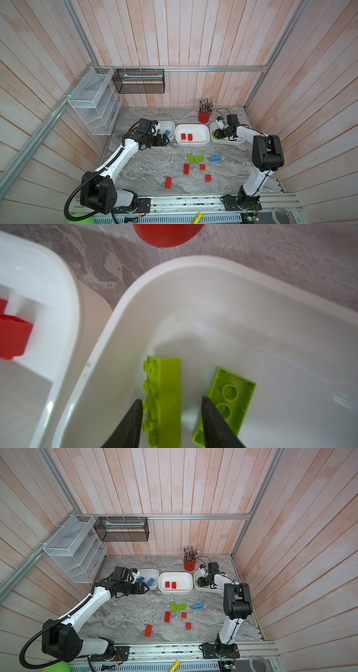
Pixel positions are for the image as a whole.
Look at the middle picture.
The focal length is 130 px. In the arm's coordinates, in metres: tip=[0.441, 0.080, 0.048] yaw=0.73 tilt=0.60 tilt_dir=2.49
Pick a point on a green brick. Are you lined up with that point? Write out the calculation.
Green brick: at (168, 379)
Spot straight below the gripper: (173, 404)
Error right in the image ≈ -0.004 m
Error up in the image ≈ 0.018 m
Image right, in the arm's axes = (cos(yaw), sin(yaw)) = (cos(0.73), sin(0.73)) = (0.745, 0.667)
Image up, in the arm's axes = (-sin(yaw), cos(yaw)) = (-0.667, 0.745)
Move = error right × image right + error up × image up = -0.004 × (0.745, 0.667) + 0.018 × (-0.667, 0.745) = (-0.015, 0.011) m
New position = tip + move = (0.441, 0.080) + (-0.015, 0.011) = (0.426, 0.091) m
Distance to move = √((-0.015)² + 0.011²) = 0.019 m
Lined up (within 0.02 m)? 0.019 < 0.02, so yes
